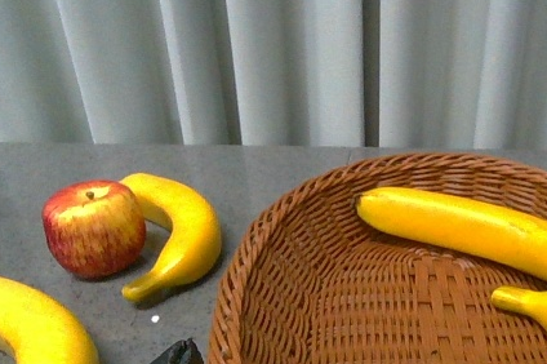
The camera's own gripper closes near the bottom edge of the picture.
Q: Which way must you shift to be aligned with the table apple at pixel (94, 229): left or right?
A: left
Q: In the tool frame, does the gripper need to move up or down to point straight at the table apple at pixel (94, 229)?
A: down
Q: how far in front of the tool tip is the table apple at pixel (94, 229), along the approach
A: about 243 millimeters
